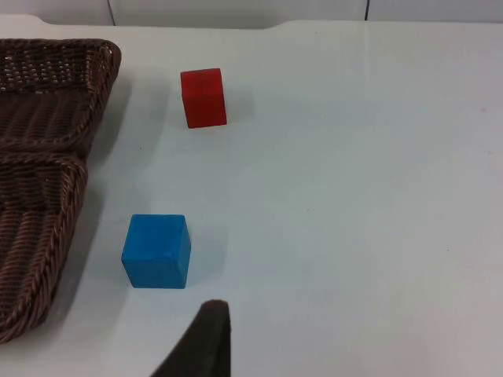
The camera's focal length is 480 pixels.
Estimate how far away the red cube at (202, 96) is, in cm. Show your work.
Real size ≈ 6.7 cm
Opposite edges: (199, 70), (206, 126)
Size in pixels = √((206 − 199)² + (126 − 70)²) = 56 px
Depth = focal length × real size / size in pixels = 480 × 6.7 / 56 = 57.4 cm
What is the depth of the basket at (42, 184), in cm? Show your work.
Real size ≈ 16.0 cm
Opposite edges: (43, 153), (43, 320)
Size in pixels = 320 − 153 = 167 px
Depth = focal length × real size / size in pixels = 480 × 16.0 / 167 = 46.0 cm
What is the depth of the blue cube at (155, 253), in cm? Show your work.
Real size ≈ 6.6 cm
Opposite edges: (155, 287), (157, 215)
Size in pixels = √((157 − 155)² + (287 − 215)²) = 72 px
Depth = focal length × real size / size in pixels = 480 × 6.6 / 72 = 44.0 cm
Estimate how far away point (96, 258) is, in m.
0.47
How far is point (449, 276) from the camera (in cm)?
43.6
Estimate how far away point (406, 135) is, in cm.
56.0
